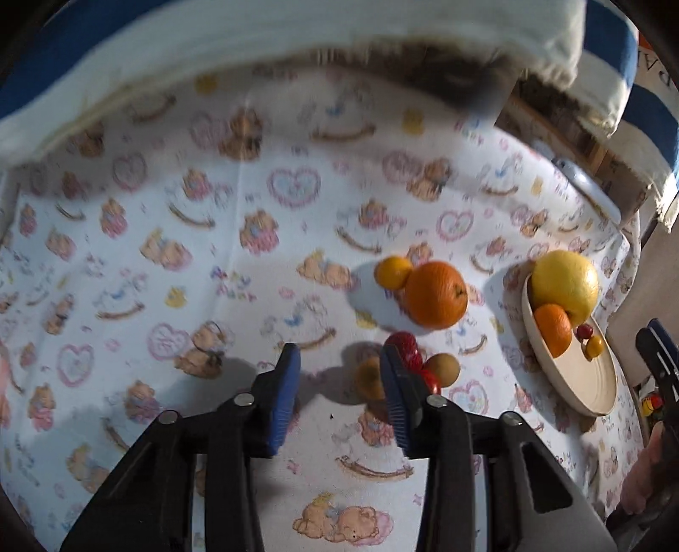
**Question:** Where along the depth axis is the point at (403, 217), counting from the camera? Give it in cm.
**Answer:** 19.0

**Question:** How far back from the lens is the point at (347, 458)? Give it in cm.
**Answer:** 11.2

**Question:** What's the camera-distance offset of the point at (475, 283) beyond the point at (456, 108)? Give it in cm.
**Answer:** 10.1

**Question:** Distance of the point at (250, 213) from camera < 42 cm? (yes/no)
**Answer:** yes

**Question:** What's the distance to the point at (132, 204) from the camera position? Give it in cm.
**Answer:** 15.0

